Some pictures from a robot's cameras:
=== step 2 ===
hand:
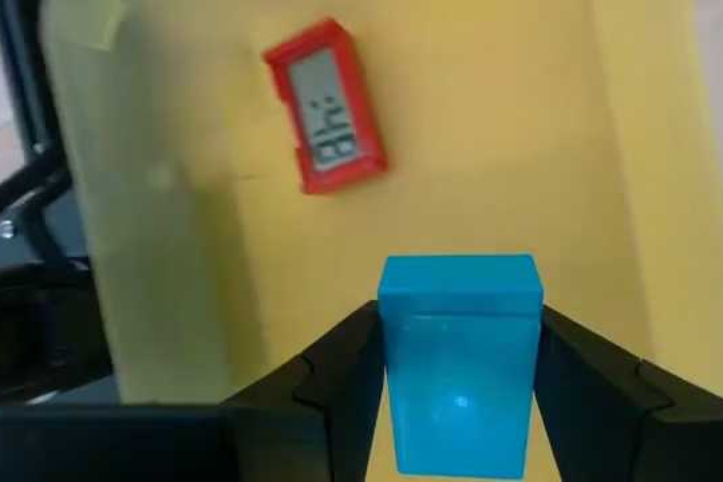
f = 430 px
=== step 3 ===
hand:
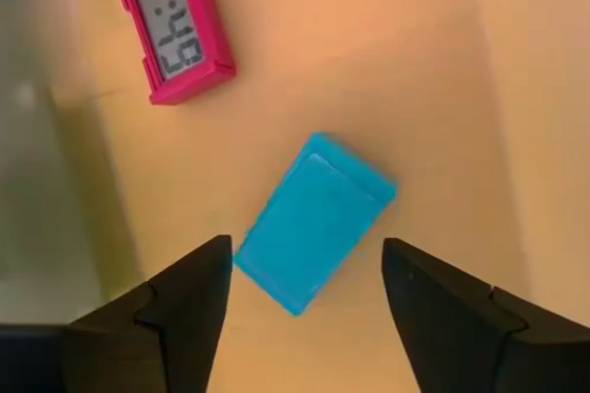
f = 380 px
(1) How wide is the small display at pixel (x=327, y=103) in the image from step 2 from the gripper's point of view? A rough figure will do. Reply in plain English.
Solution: About 3 centimetres, judging by the image.
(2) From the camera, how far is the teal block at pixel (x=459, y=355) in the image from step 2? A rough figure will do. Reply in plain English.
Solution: The depth is 10 centimetres.
